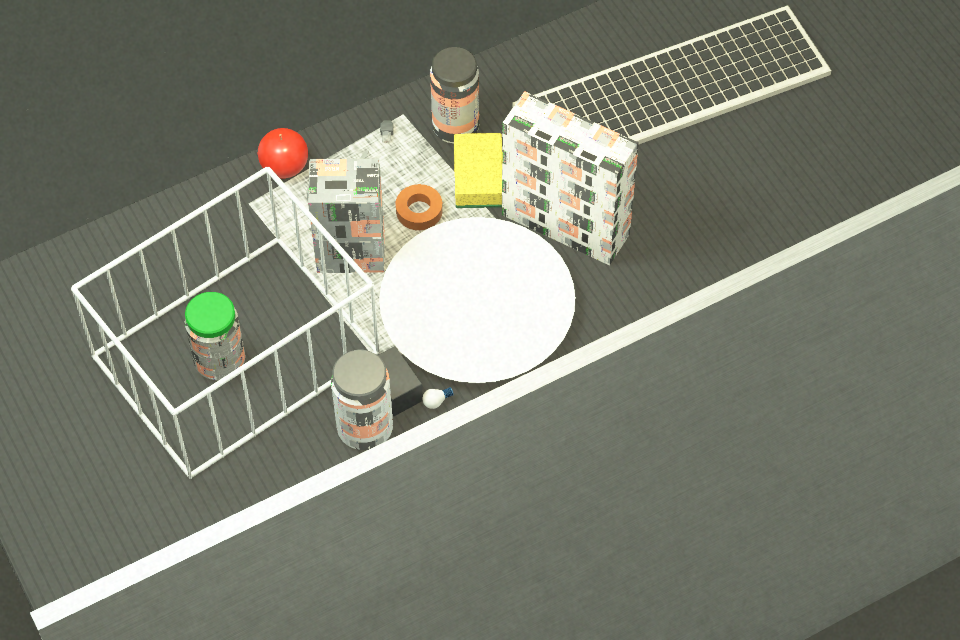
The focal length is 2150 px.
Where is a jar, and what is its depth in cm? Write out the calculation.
Position in the image: (214, 335)
Opposite edges: (189, 341), (240, 329)
Span in the image = √((240 - 189)² + (341 - 329)²) = 52 px
Actual span ≈ 6.5 cm
Depth = focal length · actual span / span in the image = 2150 · 6.5 / 52 = 268.8 cm
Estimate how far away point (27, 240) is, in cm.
361.9
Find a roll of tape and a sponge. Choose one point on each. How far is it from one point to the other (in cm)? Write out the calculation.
Roll of tape: at (419, 196), depth ≈ 291.4 cm
Sponge: at (478, 170), depth ≈ 290.7 cm
Offset across the image ≈ 8.7 cm
Depth offset = 291.4 - 290.7 = 0.7 cm
Straight-line distance = √(offset across the image² + depth offset²) = √(8.7² + 0.7²) = 8.7 cm
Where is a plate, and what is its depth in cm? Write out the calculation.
Position in the image: (477, 300)
Opposite edges: (380, 300), (574, 300)
Span in the image = 574 - 380 = 194 px
Actual span ≈ 25.4 cm
Depth = focal length · actual span / span in the image = 2150 · 25.4 / 194 = 281.5 cm
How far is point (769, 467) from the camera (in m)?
2.603
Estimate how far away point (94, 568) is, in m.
2.639
